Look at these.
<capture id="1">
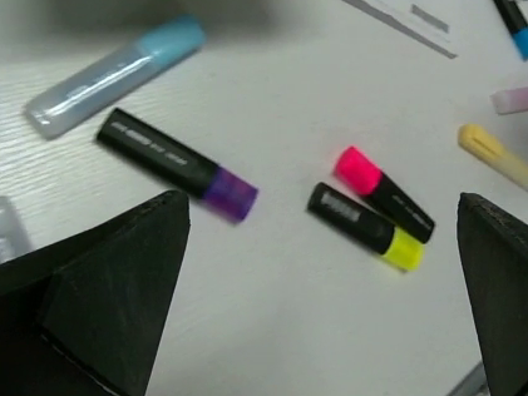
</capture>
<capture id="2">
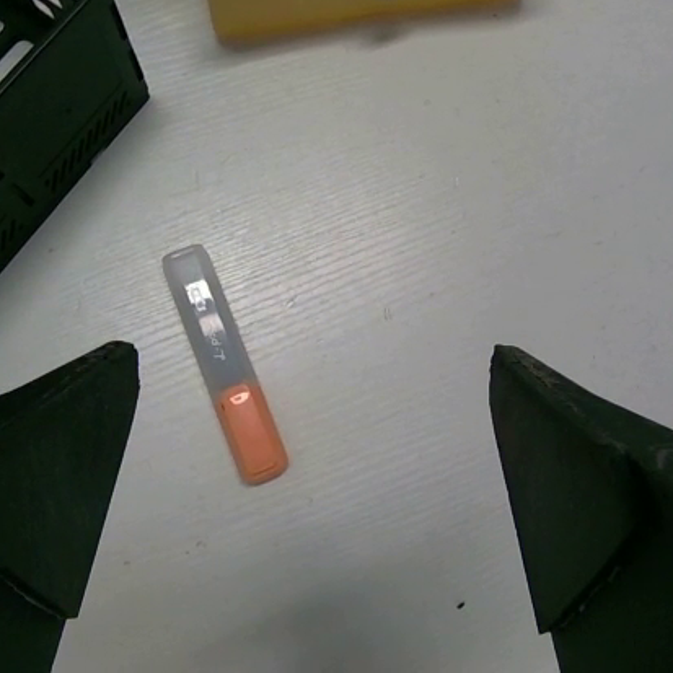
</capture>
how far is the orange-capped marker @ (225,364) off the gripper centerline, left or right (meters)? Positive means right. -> -0.047
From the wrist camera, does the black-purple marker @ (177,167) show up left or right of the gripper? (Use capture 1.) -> left
